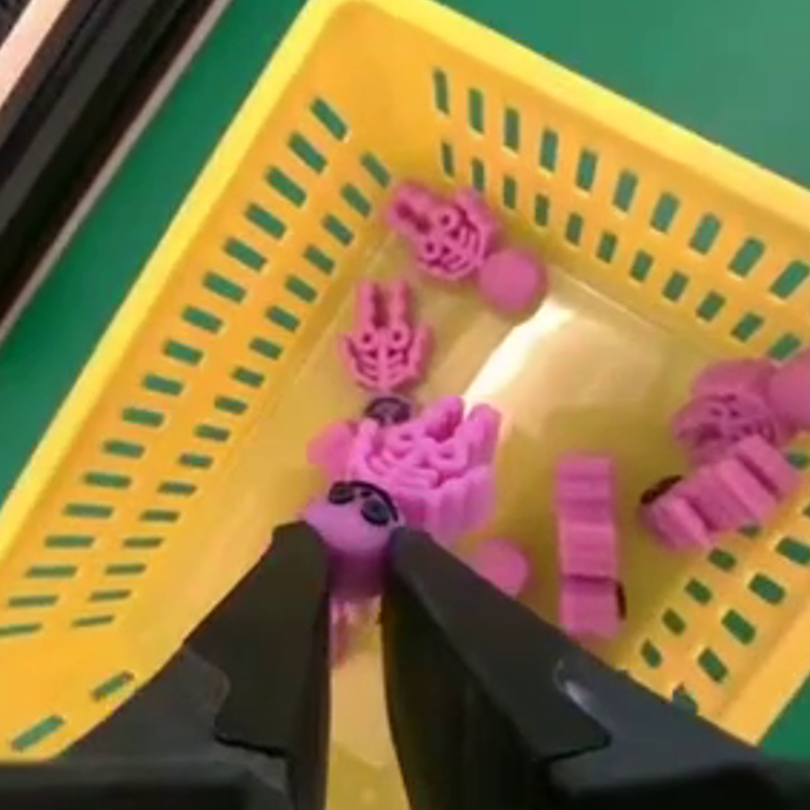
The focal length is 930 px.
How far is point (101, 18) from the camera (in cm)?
19.4
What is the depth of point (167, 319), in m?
0.141
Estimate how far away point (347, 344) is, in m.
0.194
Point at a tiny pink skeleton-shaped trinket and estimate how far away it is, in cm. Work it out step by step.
Pixel: (384, 344)
Opposite edges: (386, 281), (386, 393)
Size in pixels = 393 − 281 = 112 px
Actual size ≈ 2.4 cm
Depth = focal length × actual size ÷ size in pixels = 930 × 2.4 ÷ 112 = 19.9 cm
